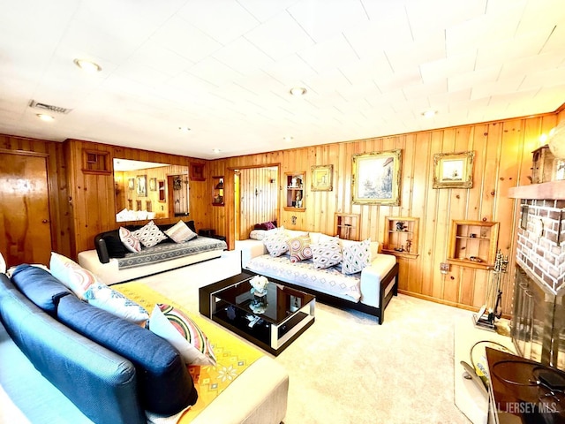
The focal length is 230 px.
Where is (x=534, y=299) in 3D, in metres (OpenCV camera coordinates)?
(1.97, 0.69, 1.81)

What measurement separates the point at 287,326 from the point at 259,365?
39.0 inches

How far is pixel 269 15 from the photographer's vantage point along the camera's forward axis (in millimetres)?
1174

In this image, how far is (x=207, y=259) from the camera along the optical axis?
4.99m

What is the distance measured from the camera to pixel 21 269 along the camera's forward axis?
1837mm

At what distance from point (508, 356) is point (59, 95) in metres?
4.05

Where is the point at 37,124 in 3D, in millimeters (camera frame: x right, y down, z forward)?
(-3269, -1172, 3094)

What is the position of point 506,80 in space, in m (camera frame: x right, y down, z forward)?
(1.77, -1.04, 1.83)

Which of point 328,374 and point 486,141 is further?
point 486,141

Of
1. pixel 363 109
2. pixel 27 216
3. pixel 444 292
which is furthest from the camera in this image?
pixel 27 216

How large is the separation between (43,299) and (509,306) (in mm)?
4396

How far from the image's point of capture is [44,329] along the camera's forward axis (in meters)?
1.09

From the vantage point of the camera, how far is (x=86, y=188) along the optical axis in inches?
160

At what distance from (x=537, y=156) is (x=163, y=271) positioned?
5442 millimetres

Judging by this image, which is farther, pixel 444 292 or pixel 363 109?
pixel 444 292

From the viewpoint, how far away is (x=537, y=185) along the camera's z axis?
5.48 ft

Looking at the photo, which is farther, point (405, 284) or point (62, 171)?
point (62, 171)

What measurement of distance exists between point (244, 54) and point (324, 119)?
1500 mm

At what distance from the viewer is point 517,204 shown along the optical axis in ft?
8.71

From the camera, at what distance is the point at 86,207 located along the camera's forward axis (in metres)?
4.07

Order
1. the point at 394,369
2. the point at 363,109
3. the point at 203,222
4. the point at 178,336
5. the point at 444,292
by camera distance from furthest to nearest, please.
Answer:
the point at 203,222 → the point at 444,292 → the point at 363,109 → the point at 394,369 → the point at 178,336

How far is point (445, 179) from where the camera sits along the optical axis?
10.2 ft

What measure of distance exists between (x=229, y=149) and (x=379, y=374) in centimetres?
427
